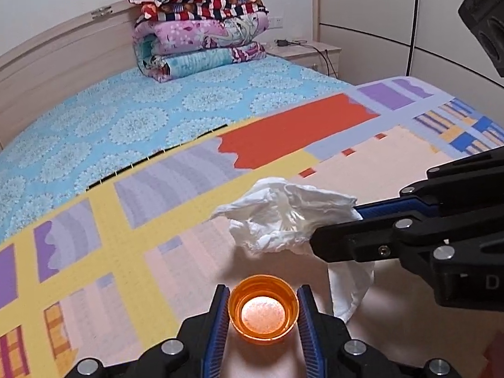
The width of the small orange cap located at 263,304 is 2.9 cm.
Relative to the camera, the patterned bedspread located at 105,278 sits at a depth of 16.5 cm.
The range from the camera to the small orange cap located at 263,304 is 12.0 cm.
